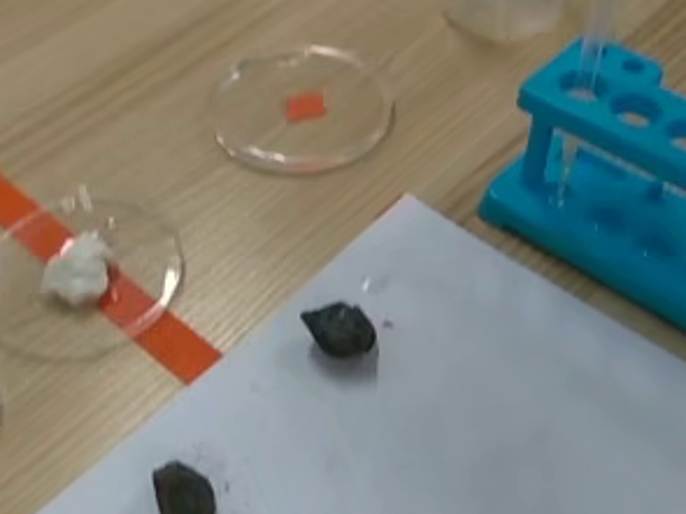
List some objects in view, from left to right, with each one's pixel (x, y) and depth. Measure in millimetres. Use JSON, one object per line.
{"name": "white crumpled lump", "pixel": [80, 275], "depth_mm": 377}
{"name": "red plastic object", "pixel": [310, 105], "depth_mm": 459}
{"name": "dark rock", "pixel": [343, 331], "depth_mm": 344}

